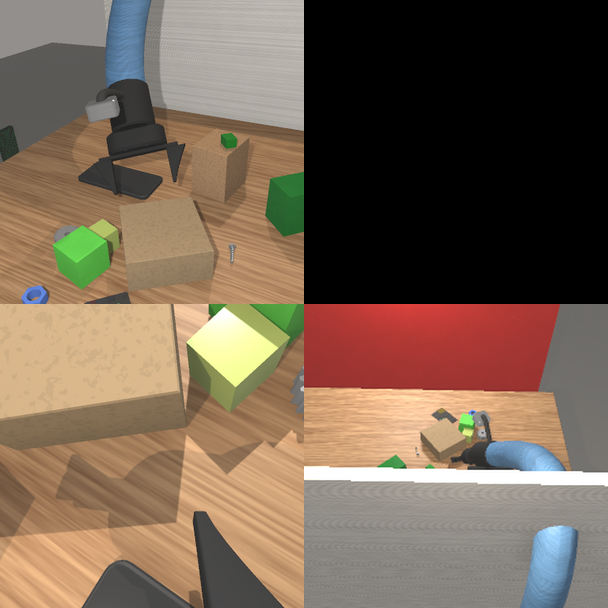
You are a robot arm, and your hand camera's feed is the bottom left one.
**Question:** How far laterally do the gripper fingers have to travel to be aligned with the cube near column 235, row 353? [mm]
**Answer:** About 65 mm right.

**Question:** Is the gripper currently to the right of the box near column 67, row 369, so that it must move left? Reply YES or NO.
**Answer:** YES

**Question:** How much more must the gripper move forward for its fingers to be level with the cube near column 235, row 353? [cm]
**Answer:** Roughly 5.1 cm ahead of the tips.

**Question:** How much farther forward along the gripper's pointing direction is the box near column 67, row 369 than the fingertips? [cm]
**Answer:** That'd be 4.1 cm.

